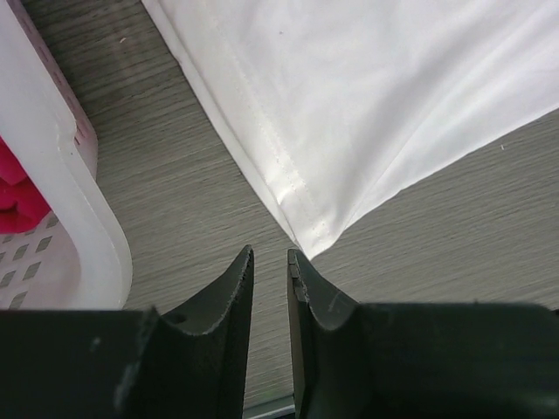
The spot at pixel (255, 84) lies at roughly 17.7 cm from the camera.
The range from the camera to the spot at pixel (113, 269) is 9.7 cm.
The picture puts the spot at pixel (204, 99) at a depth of 17.8 cm.
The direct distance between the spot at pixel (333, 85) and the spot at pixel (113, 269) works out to 14.1 cm.
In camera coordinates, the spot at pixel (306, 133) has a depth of 19.2 cm.
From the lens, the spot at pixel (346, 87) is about 18.3 cm away.
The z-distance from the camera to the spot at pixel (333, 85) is 18.2 cm.
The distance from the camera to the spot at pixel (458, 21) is 17.6 cm.
